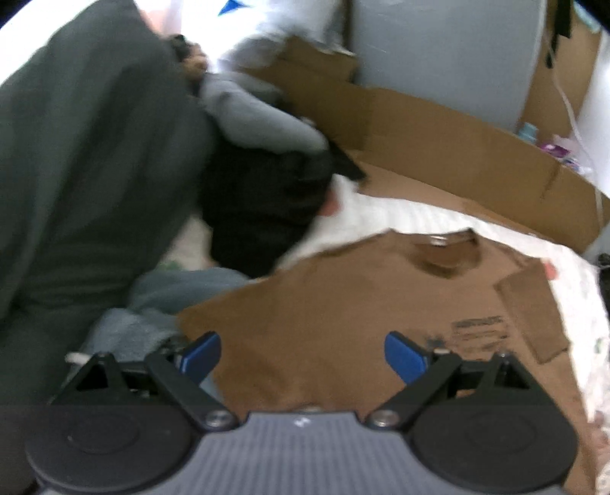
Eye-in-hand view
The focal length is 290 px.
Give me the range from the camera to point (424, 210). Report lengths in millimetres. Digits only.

561

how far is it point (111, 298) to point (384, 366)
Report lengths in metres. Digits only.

0.421

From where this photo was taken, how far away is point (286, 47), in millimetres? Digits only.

492

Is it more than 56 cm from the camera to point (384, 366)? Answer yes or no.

no

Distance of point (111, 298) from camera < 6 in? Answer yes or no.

no

